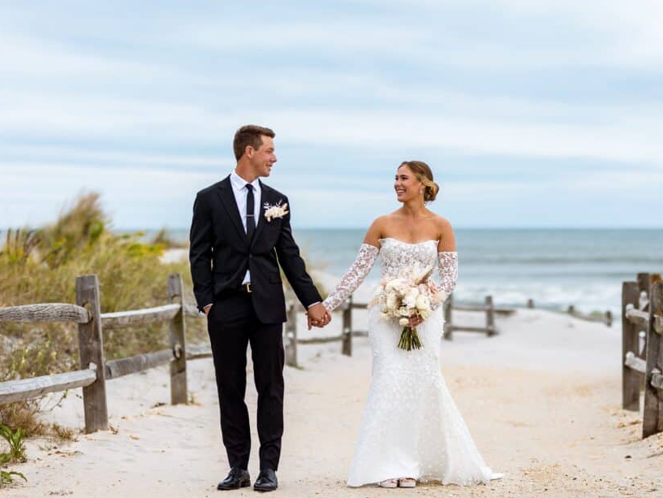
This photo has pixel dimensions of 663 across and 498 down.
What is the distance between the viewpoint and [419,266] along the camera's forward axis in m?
7.05

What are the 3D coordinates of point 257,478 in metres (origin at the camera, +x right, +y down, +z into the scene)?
(-0.54, 1.66, 6.92)

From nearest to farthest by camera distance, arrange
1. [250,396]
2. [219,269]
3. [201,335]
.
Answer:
[219,269], [250,396], [201,335]

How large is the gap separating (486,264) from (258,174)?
64806mm

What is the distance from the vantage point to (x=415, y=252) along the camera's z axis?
705cm

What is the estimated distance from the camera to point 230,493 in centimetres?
674

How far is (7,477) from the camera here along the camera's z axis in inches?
281

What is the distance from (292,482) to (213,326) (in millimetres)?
1485

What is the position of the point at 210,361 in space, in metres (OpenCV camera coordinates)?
(-1.82, 1.70, 14.38)

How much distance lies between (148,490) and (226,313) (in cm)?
151

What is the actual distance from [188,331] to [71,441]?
665 cm

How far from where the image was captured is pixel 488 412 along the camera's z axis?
11.8 meters

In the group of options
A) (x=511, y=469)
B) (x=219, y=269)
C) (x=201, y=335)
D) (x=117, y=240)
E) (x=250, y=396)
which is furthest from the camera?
(x=117, y=240)

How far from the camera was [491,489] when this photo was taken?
688 centimetres

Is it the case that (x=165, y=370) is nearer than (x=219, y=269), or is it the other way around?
(x=219, y=269)

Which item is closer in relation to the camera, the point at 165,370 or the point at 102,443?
the point at 102,443

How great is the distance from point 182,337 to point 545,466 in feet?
16.1

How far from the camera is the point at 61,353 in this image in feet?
38.0

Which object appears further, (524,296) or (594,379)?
(524,296)

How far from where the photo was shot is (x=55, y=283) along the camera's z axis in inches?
515

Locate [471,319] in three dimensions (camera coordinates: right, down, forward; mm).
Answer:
(4146, 2086, 27915)

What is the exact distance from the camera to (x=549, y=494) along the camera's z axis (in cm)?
679

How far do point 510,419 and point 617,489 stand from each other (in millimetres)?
4272
